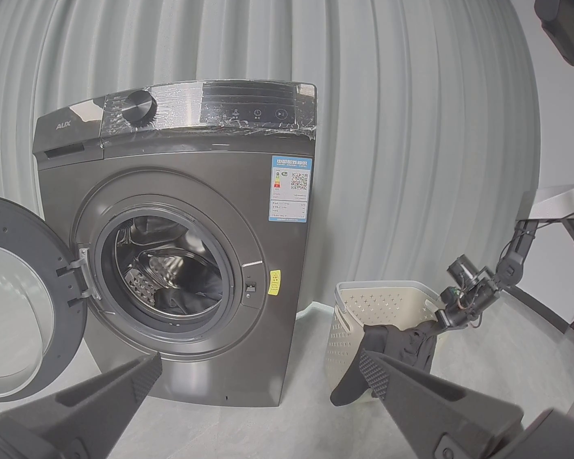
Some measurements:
Could you estimate how far the spot at pixel <414, 277> is from the camera (centimeters)? Format: JSON
=> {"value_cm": 119.6}
How far into the scene is the spot at pixel <320, 332>, counting from the camera (centimeters)? Format: JSON
=> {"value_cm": 93.8}
Which is nearer to the camera, would you say: the spot at pixel <199, 352> or the spot at pixel <205, 187>? Format: JSON
=> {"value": "spot at pixel <205, 187>"}
camera to the spot at pixel <329, 312> distance pls
Answer in centimeters. Format: JSON
=> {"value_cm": 109.0}
